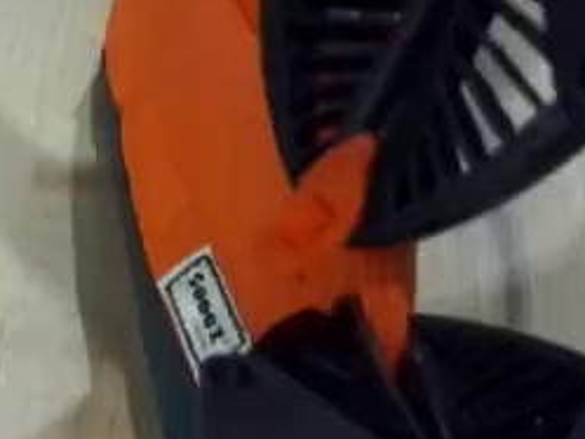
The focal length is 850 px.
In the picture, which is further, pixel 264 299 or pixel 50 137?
pixel 50 137

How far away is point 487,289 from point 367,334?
0.18 meters

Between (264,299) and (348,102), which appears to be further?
(264,299)

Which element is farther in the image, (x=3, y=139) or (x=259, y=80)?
(x=3, y=139)

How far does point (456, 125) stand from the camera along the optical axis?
0.17 meters

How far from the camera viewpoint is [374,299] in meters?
0.20

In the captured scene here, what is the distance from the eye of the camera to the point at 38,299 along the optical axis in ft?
0.95

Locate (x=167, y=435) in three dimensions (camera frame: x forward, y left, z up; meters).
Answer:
(0.272, 0.040, -0.070)

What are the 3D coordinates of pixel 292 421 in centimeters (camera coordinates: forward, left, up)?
(14.6, 0.0, -3.5)

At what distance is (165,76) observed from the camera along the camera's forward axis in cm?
23.1

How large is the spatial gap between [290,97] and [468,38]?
41 mm

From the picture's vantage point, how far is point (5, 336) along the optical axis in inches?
11.03

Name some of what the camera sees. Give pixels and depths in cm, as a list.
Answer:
- orange fabric (236, 212): 21.4 cm

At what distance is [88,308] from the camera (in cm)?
29.5

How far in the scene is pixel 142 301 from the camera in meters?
0.29

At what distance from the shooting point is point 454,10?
167 millimetres

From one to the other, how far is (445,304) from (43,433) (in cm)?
16.2

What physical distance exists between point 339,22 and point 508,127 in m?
0.04
